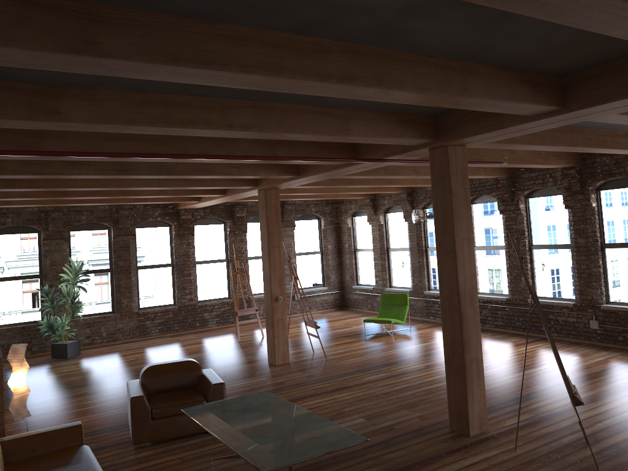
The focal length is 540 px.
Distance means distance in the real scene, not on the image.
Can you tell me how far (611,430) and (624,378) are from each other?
213 centimetres

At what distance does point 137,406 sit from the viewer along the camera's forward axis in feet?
19.6

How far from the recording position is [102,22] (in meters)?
2.61

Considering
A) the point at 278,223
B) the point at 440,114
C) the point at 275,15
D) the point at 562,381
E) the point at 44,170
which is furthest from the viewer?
the point at 278,223

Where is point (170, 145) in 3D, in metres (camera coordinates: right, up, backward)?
(-1.51, 0.68, -5.73)

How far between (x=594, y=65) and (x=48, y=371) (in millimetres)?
10161

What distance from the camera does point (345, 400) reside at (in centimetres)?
720

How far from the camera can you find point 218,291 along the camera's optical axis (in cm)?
1422

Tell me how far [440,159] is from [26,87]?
401 centimetres

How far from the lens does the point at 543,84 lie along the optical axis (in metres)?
4.37

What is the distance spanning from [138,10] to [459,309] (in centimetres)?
438

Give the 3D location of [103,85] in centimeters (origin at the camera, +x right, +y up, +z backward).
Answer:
(-152, 90, -393)

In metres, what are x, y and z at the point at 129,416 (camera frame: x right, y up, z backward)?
(-2.12, -2.37, -6.25)

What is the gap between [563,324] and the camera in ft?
32.7

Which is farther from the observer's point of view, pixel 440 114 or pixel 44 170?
pixel 44 170

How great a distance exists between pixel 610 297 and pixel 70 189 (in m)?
9.01

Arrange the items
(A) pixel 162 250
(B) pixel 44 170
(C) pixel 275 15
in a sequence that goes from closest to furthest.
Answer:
(C) pixel 275 15 < (B) pixel 44 170 < (A) pixel 162 250

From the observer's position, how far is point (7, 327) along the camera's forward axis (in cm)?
1166

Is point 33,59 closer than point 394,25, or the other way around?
point 33,59

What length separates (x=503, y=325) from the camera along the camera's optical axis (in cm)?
1114

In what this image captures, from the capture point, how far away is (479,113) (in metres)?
5.27

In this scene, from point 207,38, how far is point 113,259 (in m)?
11.0

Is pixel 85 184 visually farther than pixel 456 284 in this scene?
Yes
